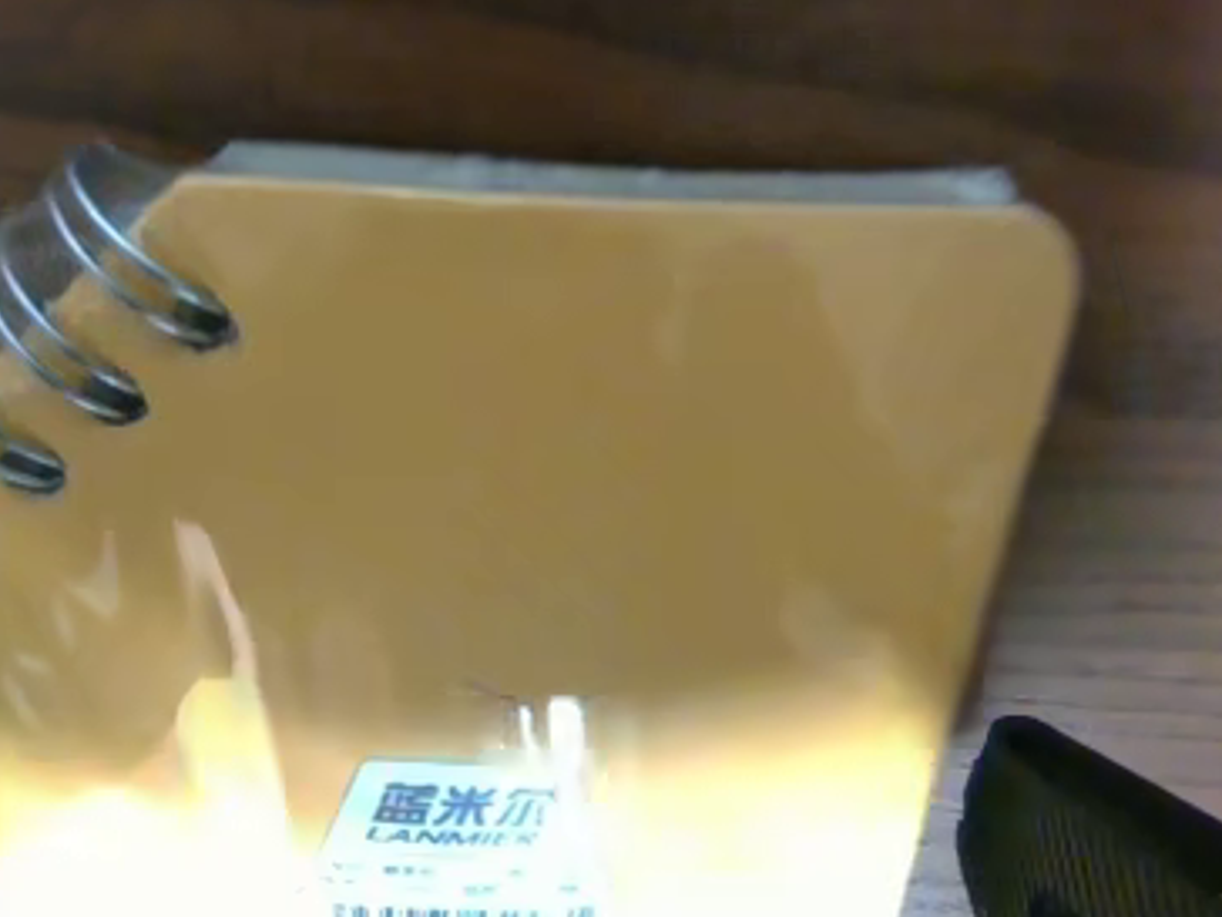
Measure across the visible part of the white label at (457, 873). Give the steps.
Physical size ≈ 2.2 cm
Edge pixels: (323, 873), (595, 873)
Apparent size = 595 − 323 = 272 px
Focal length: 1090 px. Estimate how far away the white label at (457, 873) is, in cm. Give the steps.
Depth = focal length × physical size / apparent size = 1090 × 2.2 / 272 = 8.8 cm
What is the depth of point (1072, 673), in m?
0.099
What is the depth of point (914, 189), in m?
0.082
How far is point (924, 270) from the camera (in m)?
0.072
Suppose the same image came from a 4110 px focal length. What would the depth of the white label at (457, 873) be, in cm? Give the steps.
Depth = focal length × physical size / apparent size = 4110 × 2.2 / 272 = 33.2 cm
